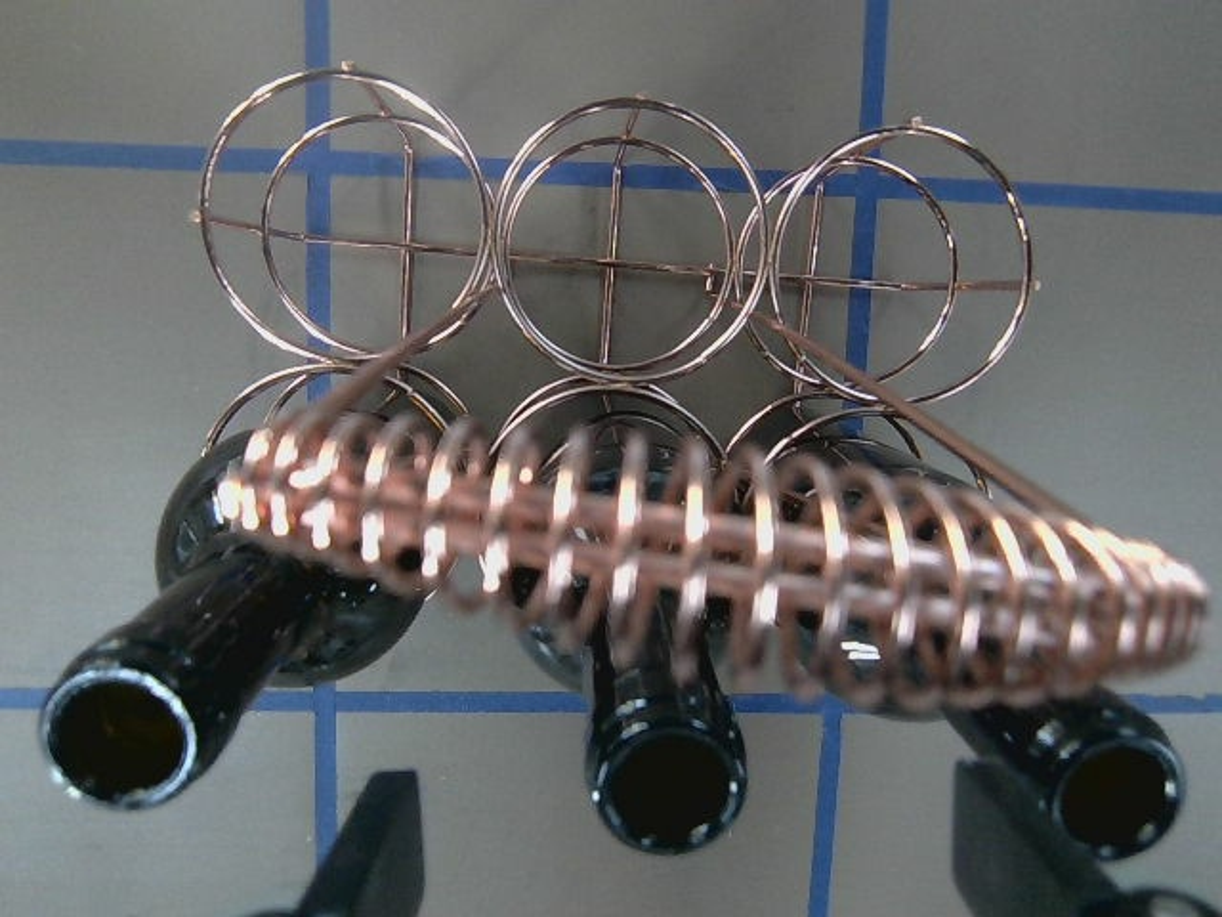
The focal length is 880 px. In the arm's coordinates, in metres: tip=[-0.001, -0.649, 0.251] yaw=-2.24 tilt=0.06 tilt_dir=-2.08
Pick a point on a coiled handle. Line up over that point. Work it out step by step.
Coiled handle: at (764, 553)
Spot straight below the gripper: (677, 770)
Offset right in the picture ≈ 0.016 m
Offset up in the picture ≈ 0.042 m
Picture right, in the arm's axes = (cos(yaw), sin(yaw)) = (cos(-2.24), sin(-2.24)) = (-0.620, -0.784)
Picture up, in the arm's axes = (-sin(yaw), cos(yaw)) = (0.784, -0.620)
Move = offset right * picture right + offset up * picture up = 0.016 * (-0.620, -0.784) + 0.042 * (0.784, -0.620) = (0.023, -0.039) m
Target = tip + move = (-0.001, -0.649) + (0.023, -0.039) = (0.022, -0.688) m
Distance to move = sqrt(0.023^2 + (-0.039)^2) = 0.045 m
Lined up already (within 0.02 m)? 0.045 >= 0.02, so no
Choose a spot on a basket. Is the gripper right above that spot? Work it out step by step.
Basket: at (613, 239)
Spot straight below the gripper: (677, 770)
Offset right in the picture ≈ 0.002 m
Offset up in the picture ≈ 0.134 m
Picture right, in the arm's axes = (cos(yaw), sin(yaw)) = (cos(-2.24), sin(-2.24)) = (-0.620, -0.784)
Picture up, in the arm's axes = (-sin(yaw), cos(yaw)) = (0.784, -0.620)
Move = offset right * picture right + offset up * picture up = 0.002 * (-0.620, -0.784) + 0.134 * (0.784, -0.620) = (0.104, -0.085) m
Target = tip + move = (-0.001, -0.649) + (0.104, -0.085) = (0.103, -0.734) m
Distance to move = sqrt(0.104^2 + (-0.085)^2) = 0.134 m
Lined up (within 0.02 m)? 0.134 >= 0.02, so no
